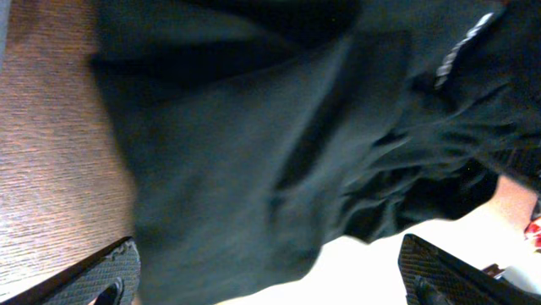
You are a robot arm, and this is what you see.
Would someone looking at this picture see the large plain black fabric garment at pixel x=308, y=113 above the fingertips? Yes
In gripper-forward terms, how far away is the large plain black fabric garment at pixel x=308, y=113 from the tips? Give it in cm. 10.4 cm
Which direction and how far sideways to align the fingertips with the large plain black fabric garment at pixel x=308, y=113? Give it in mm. Right 25 mm
